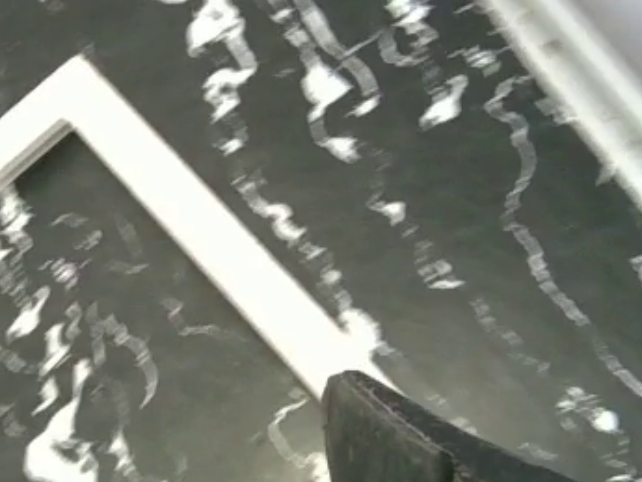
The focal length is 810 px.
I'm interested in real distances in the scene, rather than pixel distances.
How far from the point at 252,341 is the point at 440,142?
108 millimetres

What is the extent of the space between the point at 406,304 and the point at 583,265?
0.06 meters

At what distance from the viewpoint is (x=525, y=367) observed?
1.003 ft

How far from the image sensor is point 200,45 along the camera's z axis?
36.3 centimetres

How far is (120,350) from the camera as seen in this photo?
1.037 feet

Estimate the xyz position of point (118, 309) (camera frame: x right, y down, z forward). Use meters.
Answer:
(-0.083, 0.028, 0.322)

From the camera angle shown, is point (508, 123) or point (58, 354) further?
point (508, 123)

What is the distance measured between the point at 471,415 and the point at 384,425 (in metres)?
0.19

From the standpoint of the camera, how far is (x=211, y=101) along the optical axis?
35.3 centimetres

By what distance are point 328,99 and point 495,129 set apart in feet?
0.22

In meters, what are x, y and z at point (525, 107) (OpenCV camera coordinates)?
(0.076, -0.051, 0.341)

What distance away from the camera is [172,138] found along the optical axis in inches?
13.69

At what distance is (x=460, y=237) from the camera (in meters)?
0.32

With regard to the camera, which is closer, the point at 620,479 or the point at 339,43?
the point at 620,479

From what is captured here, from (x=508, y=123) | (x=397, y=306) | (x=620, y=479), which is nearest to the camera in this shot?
(x=620, y=479)

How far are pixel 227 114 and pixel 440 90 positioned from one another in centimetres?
8.6

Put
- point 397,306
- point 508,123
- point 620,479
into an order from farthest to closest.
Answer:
point 508,123, point 397,306, point 620,479

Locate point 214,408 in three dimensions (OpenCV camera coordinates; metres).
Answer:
(-0.041, 0.064, 0.306)

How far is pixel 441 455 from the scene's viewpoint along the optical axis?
0.337 ft

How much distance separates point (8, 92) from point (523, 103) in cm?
22.3

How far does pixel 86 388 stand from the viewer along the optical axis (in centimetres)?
31.2

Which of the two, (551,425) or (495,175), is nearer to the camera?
(551,425)

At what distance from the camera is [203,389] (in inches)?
12.16
